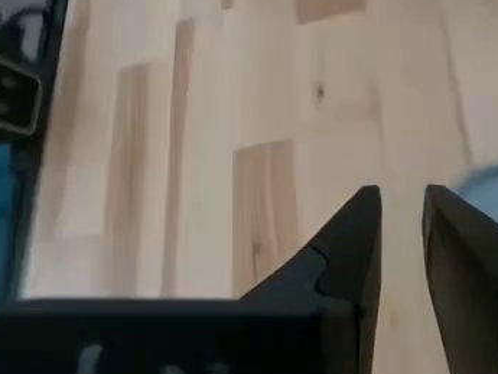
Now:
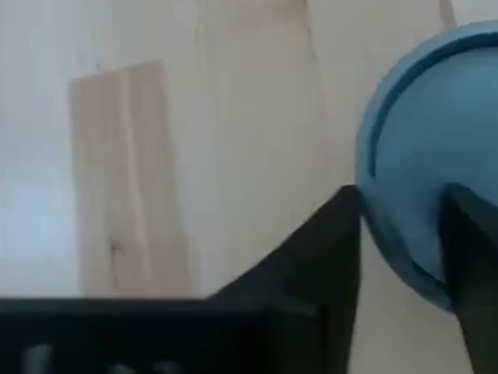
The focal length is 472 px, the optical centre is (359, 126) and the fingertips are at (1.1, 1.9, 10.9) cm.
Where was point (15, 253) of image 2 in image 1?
[191, 251]
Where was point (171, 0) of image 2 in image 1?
[300, 106]
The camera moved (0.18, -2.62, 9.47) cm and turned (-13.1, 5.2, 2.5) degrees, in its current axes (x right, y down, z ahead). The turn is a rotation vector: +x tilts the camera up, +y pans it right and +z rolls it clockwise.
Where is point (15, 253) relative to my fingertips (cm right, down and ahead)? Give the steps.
Same point in image 1: (191, 251)
Lens distortion: small
Corrected for the turn = (191, 251) rotated by (13.1, -5.2, -2.5) degrees = (151, 151)
Shift in x = 151 - 15 = 136 px
Pixels from centre = 151 - 359 = -208 px
Depth = (focal length * move right - pixels from centre * move ahead) / shift = (472 * 0.18 - (-208) * 9.47) / 136 = (84.96 - (-1969.76)) / 136 = 2054.72 / 136 = 15.1 cm
Right of the camera ~ -11.2 cm
Down from the camera ~ 4.1 cm
Offset = (right, down, depth) - fingertips = (-11.2, 4.1, 15.1) - (1.1, 1.9, 10.9) = (-12.3, 2.2, 4.2) cm
Between the fingers? no
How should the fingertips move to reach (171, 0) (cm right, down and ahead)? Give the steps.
Same point in image 1: (300, 106)
Lens distortion: small
Corrected for the turn = (300, 106) rotated by (13.1, -5.2, -2.5) degrees = (249, -3)
Shift in x = 249 - 171 = 78 px
Pixels from centre = 249 - 359 = -110 px
Depth = (focal length * move right - pixels from centre * move ahead) / shift = (472 * 0.18 - (-110) * 9.47) / 78 = (84.96 - (-1041.7)) / 78 = 1126.66 / 78 = 14.4 cm
Right of the camera = (x - centre x) * depth / focal length = (171 - 359) * 14.4 / 472 = -5.7 cm
Down from the camera = (y - centre y) * depth / focal length = (0 - 126) * 14.4 / 472 = -3.8 cm
Offset = (right, down, depth) - fingertips = (-5.7, -3.8, 14.4) - (1.1, 1.9, 10.9) = (-6.8, -5.7, 3.5) cm
Between the fingers? no
